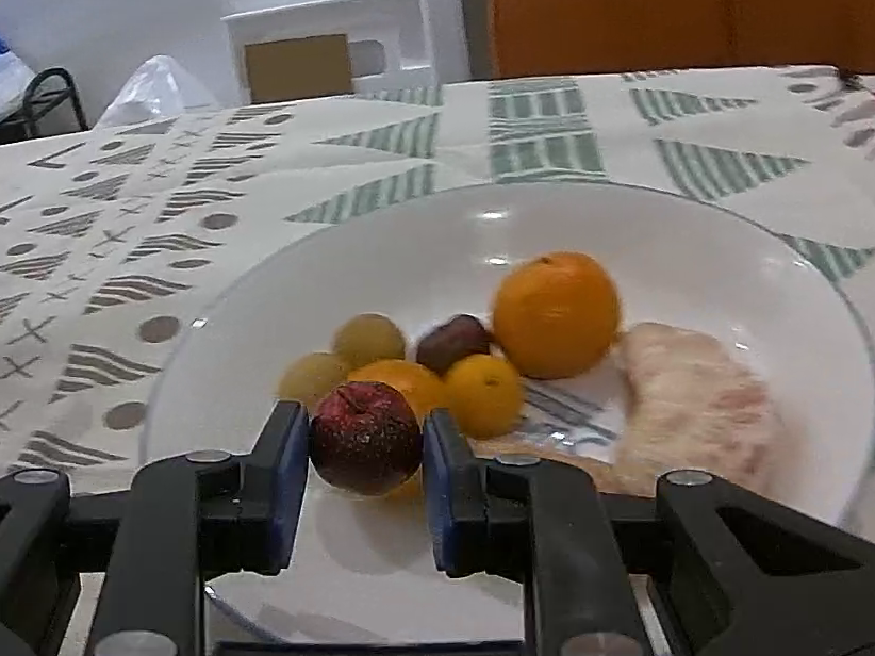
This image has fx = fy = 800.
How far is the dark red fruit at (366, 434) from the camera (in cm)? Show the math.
Real size ~ 1.9 cm
Edge pixels: (366, 381), (366, 494)
Size in pixels = 494 - 381 = 113 px
Depth = focal length * real size / size in pixels = 800 * 1.9 / 113 = 13.5 cm
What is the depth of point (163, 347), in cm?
31.1
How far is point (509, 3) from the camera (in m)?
0.649
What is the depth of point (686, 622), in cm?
7.1
